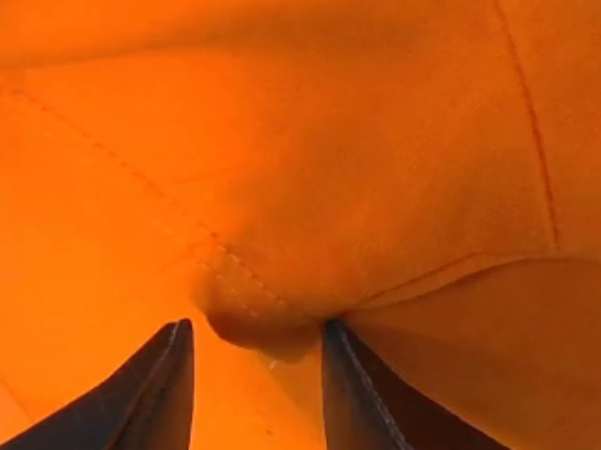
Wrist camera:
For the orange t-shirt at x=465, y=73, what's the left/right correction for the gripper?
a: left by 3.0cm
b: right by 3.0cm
b
